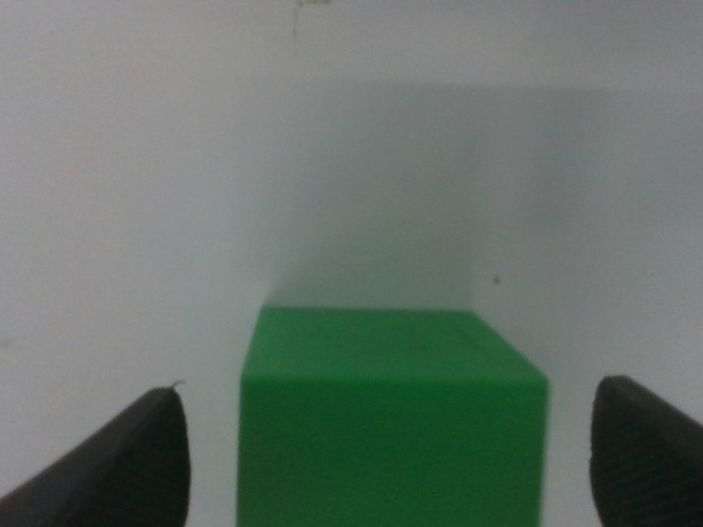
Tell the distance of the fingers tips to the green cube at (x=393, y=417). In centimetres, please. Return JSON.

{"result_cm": 0.8}

